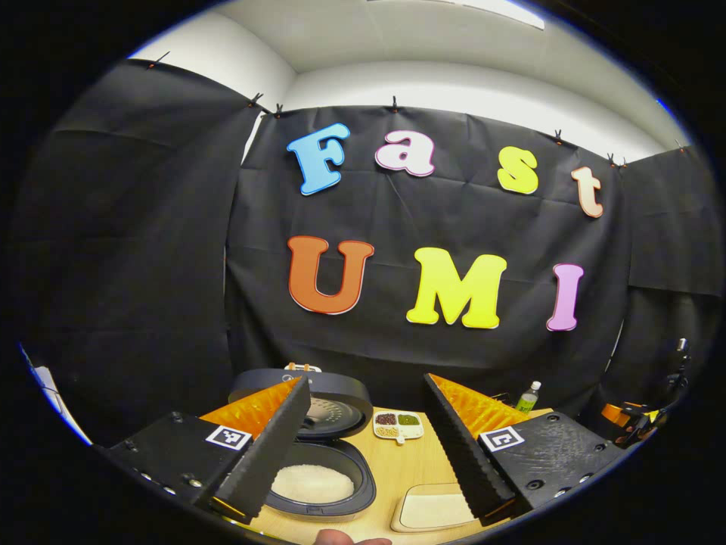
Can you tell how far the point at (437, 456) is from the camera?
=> 0.432 meters.
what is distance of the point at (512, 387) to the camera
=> 0.702 meters.
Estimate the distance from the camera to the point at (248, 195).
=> 0.862 meters.
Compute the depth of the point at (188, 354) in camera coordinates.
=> 0.670 meters.
